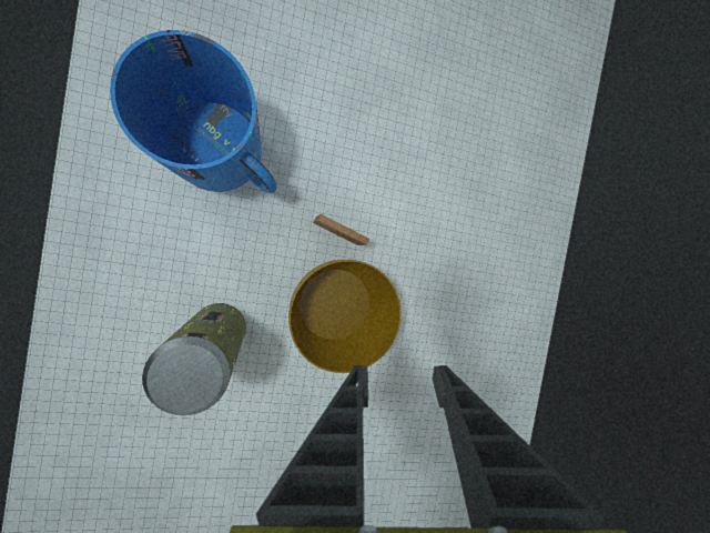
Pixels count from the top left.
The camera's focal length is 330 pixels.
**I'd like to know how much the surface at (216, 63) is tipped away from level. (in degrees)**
Approximately 90 degrees.

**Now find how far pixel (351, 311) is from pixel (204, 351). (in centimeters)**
Approximately 18.0 cm.

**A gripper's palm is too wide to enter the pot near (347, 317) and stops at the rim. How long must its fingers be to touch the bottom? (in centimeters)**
Approximately 6.2 cm.

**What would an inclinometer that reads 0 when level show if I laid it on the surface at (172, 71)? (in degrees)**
Approximately 90 degrees.

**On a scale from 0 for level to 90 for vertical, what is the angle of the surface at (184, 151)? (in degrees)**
Approximately 0 degrees.

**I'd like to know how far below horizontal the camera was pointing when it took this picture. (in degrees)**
Approximately 76 degrees.

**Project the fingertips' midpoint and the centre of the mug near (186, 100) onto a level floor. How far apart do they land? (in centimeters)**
Approximately 19.4 cm.

